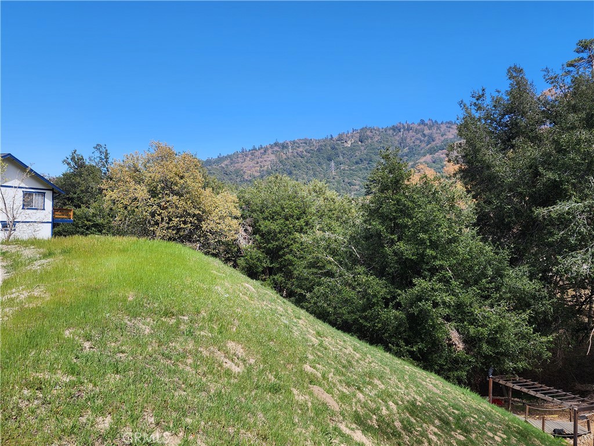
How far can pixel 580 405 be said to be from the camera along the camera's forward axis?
14.0 m

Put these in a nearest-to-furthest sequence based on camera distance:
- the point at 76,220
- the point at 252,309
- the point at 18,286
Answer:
1. the point at 18,286
2. the point at 252,309
3. the point at 76,220

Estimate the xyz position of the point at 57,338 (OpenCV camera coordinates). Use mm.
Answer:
(-4201, 2017, 5480)

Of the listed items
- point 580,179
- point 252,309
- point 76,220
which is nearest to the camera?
point 252,309

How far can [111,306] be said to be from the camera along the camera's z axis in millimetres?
7062

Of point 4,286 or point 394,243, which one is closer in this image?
point 4,286

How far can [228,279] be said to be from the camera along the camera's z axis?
11891mm

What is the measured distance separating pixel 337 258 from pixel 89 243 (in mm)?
17030

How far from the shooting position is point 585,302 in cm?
1972

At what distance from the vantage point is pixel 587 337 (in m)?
21.0

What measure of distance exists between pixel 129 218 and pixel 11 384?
994 inches

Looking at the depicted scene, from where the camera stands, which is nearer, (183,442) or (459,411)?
(183,442)

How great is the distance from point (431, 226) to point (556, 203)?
8.34 metres

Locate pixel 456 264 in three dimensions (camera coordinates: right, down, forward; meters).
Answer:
(9.52, 2.48, 18.70)

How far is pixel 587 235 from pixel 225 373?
20313 millimetres

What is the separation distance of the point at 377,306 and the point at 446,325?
373cm

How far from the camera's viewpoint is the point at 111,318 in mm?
6613

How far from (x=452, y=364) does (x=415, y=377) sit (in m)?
7.56

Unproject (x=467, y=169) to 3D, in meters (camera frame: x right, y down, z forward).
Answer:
(13.91, -4.38, 25.56)

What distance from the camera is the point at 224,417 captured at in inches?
192

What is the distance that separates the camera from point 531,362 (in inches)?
838

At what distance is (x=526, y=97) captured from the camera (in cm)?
2391

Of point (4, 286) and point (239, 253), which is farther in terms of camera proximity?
point (239, 253)
